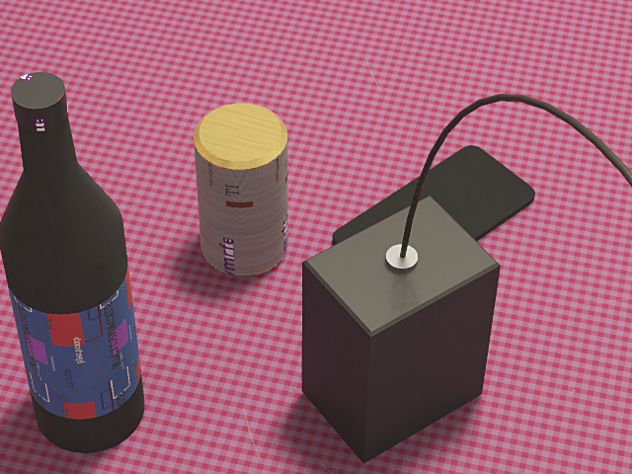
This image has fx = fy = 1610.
| the can at <242, 189> z-depth (millimeters) | 1123 |
| the bottle at <69, 282> range from camera (millimeters) | 960 |
| viewer distance to the point at <113, 308> (millimeters) | 999 |
